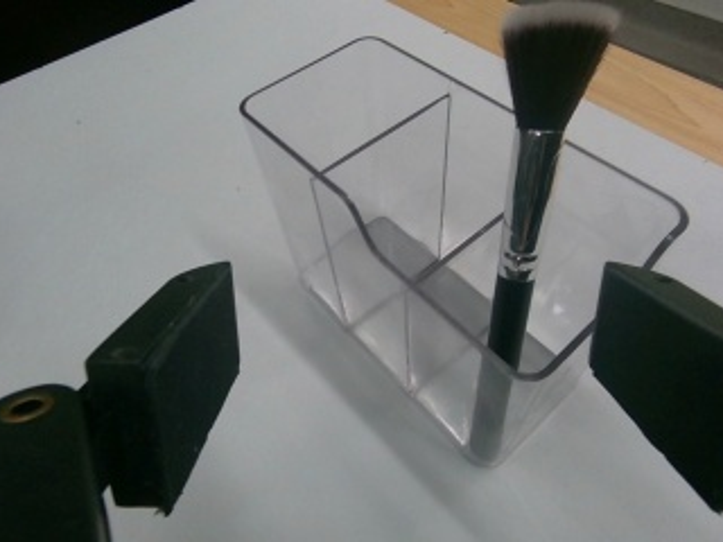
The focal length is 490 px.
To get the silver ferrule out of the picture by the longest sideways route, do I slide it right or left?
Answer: left
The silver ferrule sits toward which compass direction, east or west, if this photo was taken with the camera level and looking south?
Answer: west
